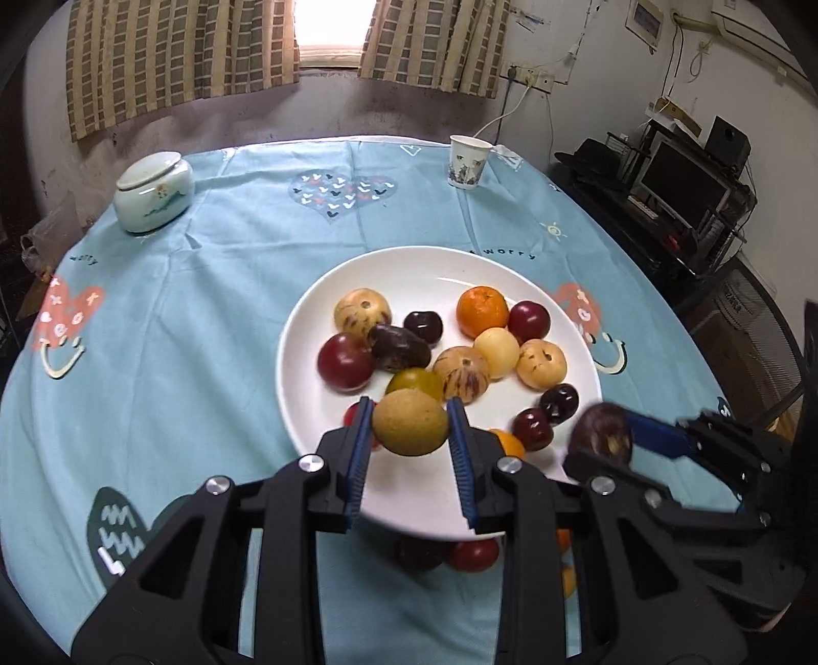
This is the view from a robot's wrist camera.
If a point cloud filter discards everything beyond a cutoff distance, which of the pale ceramic jar or the paper cup could survive while the other is cut?
Answer:
the pale ceramic jar
Which of the pale ceramic jar or the paper cup could be slid right, as the camera sees it, without getting any closer to the other?
Answer:
the paper cup
If the camera's near clipping plane were pushed steadily outward, which of the pale ceramic jar or the paper cup would get clipped first?
Answer:
the pale ceramic jar
Suppose the pale ceramic jar gets bumped rightward in the photo. Does that move it toward the centre?
Answer:
yes
